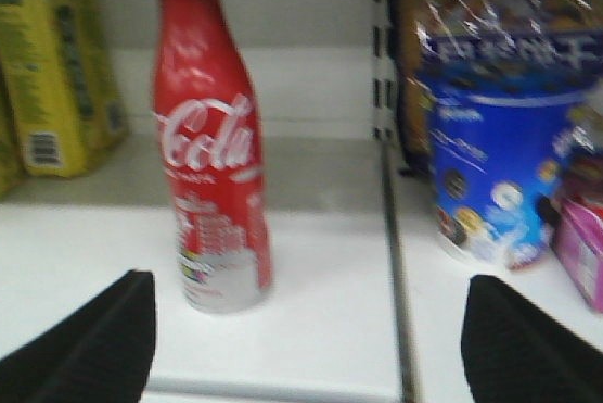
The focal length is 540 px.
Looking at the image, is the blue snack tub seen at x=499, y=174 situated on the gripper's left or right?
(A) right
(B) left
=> (A) right
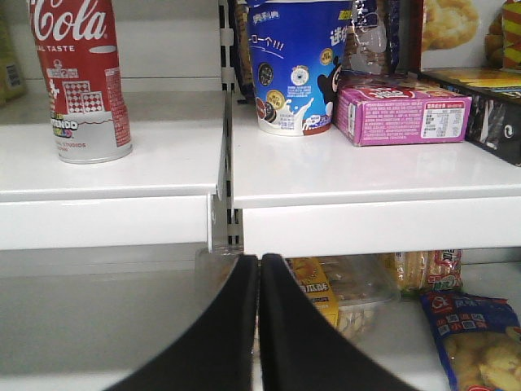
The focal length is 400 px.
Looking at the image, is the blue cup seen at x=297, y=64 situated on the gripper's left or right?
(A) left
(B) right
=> (B) right
